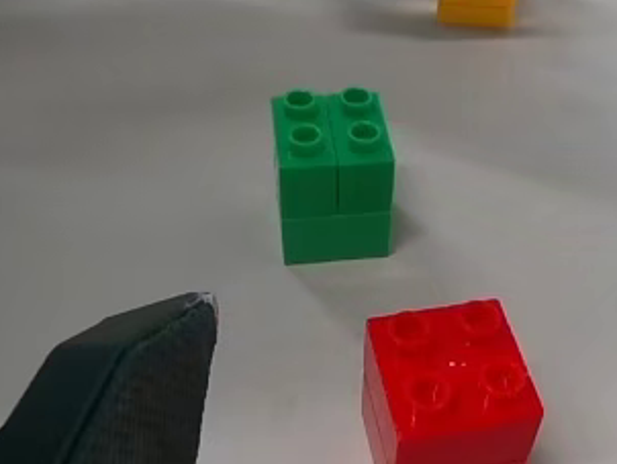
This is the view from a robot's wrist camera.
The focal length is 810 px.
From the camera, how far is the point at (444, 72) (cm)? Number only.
29.4
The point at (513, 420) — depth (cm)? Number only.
15.7
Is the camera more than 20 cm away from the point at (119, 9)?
Yes.
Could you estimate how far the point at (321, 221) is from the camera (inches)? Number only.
8.7
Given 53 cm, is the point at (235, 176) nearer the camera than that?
Yes.
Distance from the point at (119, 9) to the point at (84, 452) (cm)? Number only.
27.7
